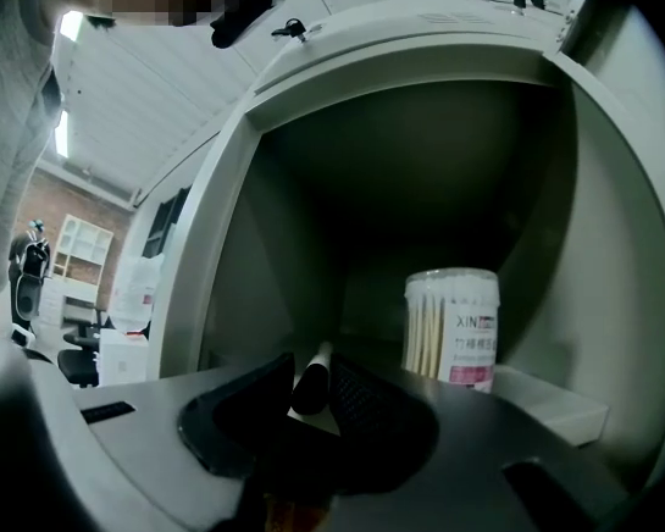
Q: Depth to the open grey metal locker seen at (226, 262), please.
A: Roughly 0.149 m from the viewpoint.
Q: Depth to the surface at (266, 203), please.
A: Roughly 0.196 m from the viewpoint.
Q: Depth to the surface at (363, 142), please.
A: Roughly 0.177 m from the viewpoint.
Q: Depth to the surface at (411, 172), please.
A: Roughly 0.211 m from the viewpoint.
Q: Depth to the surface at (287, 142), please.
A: Roughly 0.181 m from the viewpoint.
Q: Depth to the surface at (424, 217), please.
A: Roughly 0.305 m from the viewpoint.
